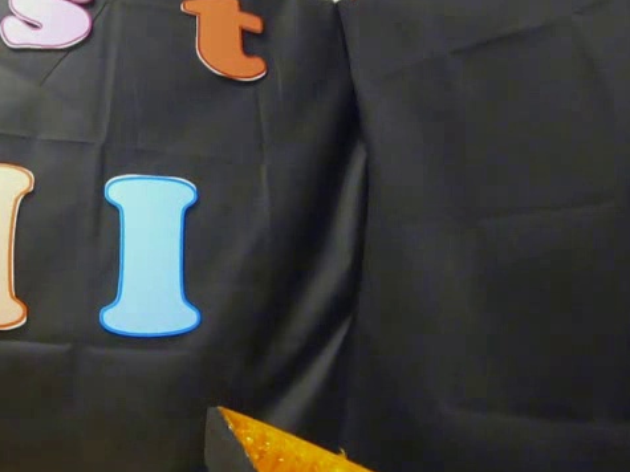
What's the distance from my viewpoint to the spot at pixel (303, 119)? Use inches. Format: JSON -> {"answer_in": 37.6}
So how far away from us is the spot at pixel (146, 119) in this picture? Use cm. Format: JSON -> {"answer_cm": 73.8}
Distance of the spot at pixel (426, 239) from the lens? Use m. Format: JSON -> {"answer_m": 0.887}
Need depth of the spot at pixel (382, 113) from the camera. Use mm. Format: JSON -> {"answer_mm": 1017}
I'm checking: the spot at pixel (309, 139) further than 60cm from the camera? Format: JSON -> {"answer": true}
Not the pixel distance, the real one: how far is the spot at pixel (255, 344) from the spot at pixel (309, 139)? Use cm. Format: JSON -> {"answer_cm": 50.5}
